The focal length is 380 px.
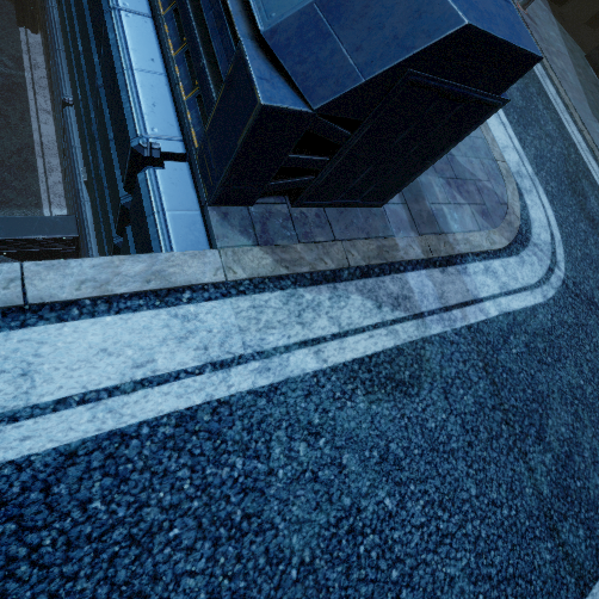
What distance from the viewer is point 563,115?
8.42 m

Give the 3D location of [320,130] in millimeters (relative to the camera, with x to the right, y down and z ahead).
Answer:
(153, -1192, 2612)

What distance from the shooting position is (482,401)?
3.92 metres

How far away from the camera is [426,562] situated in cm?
304

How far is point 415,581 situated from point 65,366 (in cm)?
289

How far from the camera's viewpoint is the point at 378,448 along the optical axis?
317cm

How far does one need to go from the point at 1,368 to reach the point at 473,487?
3.70 meters

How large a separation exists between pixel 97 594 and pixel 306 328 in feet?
6.59

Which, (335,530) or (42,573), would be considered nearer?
(42,573)

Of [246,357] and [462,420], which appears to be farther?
[462,420]

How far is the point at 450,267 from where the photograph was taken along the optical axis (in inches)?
176

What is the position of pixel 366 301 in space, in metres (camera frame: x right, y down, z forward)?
(0.66, 0.01, 3.64)

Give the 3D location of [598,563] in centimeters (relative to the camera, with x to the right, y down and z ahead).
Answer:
(308, 270, 391)

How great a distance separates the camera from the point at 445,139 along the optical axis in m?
3.15

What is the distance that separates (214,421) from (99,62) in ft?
13.5

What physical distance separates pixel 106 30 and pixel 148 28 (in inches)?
15.0

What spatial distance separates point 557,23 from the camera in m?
11.2

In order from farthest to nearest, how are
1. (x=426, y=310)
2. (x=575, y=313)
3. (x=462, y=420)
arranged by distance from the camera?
(x=575, y=313) → (x=426, y=310) → (x=462, y=420)

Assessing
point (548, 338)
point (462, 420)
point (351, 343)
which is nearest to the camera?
point (351, 343)

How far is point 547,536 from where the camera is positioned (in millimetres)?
3708

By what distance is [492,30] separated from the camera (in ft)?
7.07

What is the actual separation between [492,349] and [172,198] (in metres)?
3.71

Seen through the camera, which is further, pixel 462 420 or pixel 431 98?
pixel 462 420
